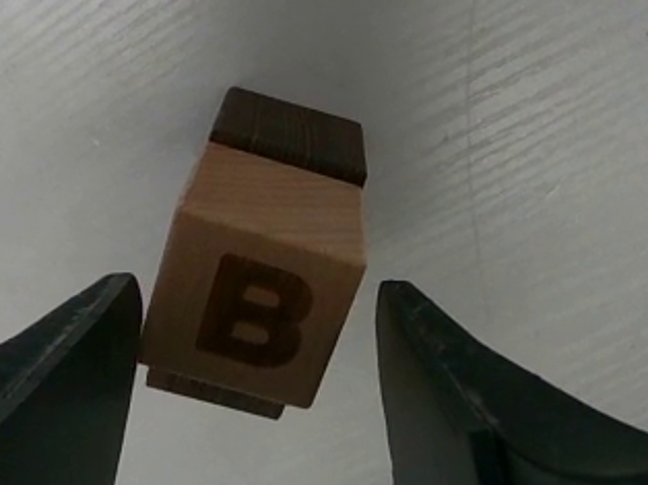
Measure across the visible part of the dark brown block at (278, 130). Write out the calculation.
True size ~ 2.8 cm
Endpoints: (219, 112), (364, 156)
Size in pixels = sqrt((364 - 219)**2 + (156 - 112)**2) = 152 px
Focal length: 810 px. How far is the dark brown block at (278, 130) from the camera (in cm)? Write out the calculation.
Depth = focal length * true size / size in pixels = 810 * 2.8 / 152 = 14.9 cm
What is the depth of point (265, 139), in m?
0.146
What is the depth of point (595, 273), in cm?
18.4
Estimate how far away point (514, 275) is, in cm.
18.6
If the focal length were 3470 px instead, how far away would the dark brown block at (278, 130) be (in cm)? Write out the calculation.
Depth = focal length * true size / size in pixels = 3470 * 2.8 / 152 = 63.9 cm
